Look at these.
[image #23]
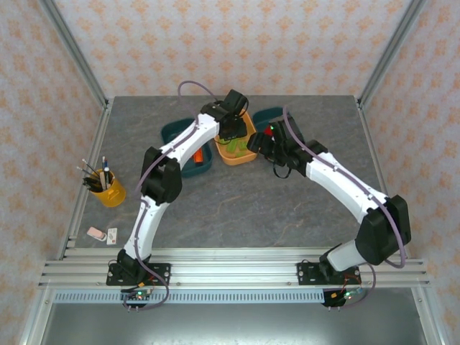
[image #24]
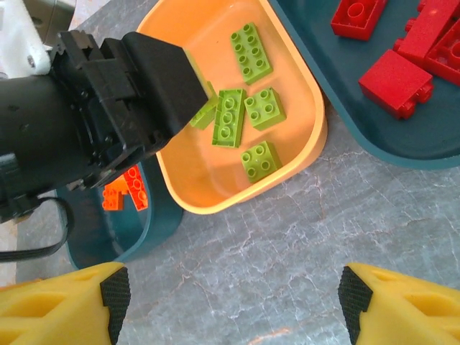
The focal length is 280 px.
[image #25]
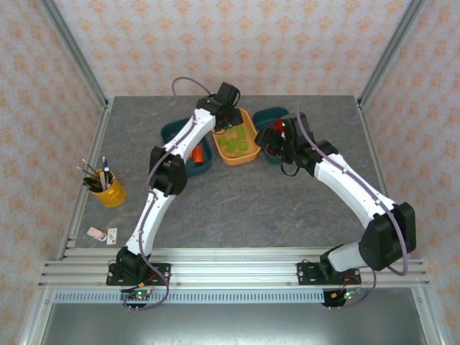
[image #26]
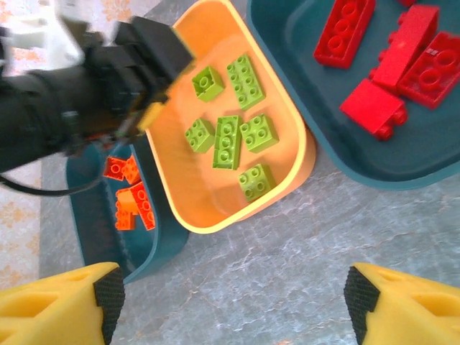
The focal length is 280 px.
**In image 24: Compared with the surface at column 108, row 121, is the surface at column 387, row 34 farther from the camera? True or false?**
true

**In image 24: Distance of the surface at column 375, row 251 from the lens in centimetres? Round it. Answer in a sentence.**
The camera is separated from the surface at column 375, row 251 by 23 centimetres.

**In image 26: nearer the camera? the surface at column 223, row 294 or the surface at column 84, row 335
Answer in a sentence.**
Of the surface at column 223, row 294 and the surface at column 84, row 335, nearest the camera position is the surface at column 84, row 335.

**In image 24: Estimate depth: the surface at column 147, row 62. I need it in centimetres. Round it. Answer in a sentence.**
The estimated depth of the surface at column 147, row 62 from the camera is 15 centimetres.

